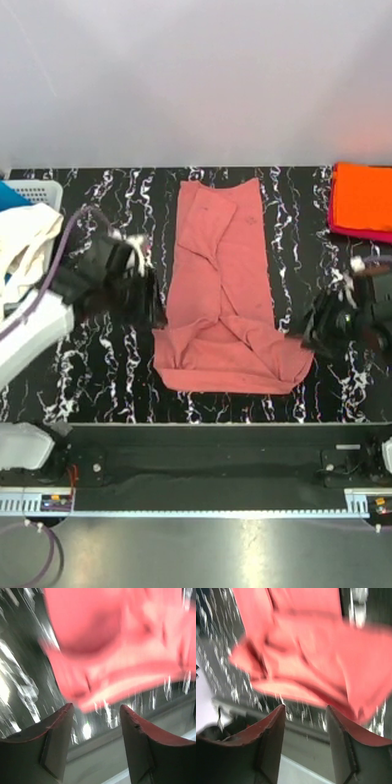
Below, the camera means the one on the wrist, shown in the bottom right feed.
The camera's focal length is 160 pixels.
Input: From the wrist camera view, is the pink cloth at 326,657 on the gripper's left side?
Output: Nope
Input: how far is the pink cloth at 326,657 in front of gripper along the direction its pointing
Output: 0.113 m
